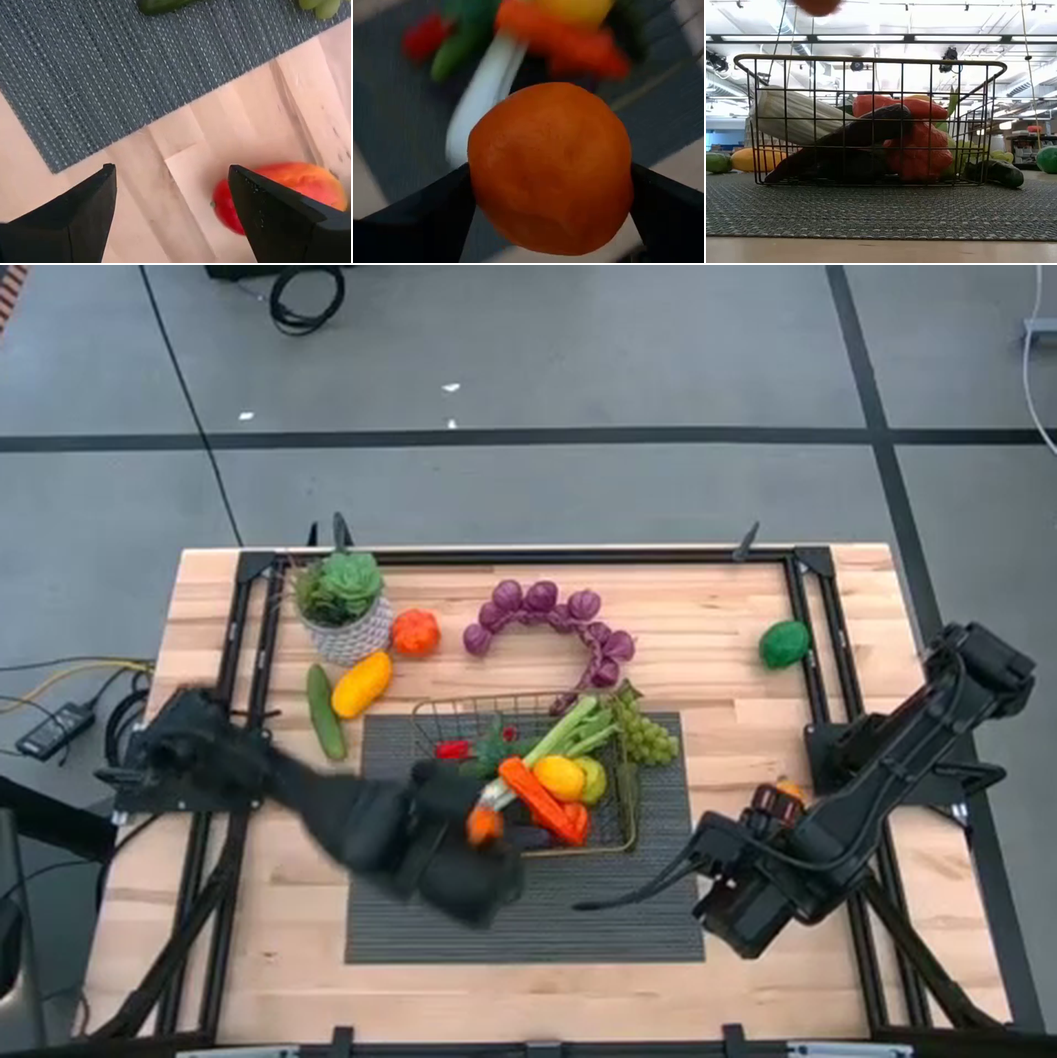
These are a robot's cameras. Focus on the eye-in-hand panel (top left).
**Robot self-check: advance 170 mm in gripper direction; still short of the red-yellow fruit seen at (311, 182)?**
Nope.

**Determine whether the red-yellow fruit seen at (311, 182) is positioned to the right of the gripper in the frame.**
Yep.

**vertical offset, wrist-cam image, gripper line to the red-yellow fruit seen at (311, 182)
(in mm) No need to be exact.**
54 down

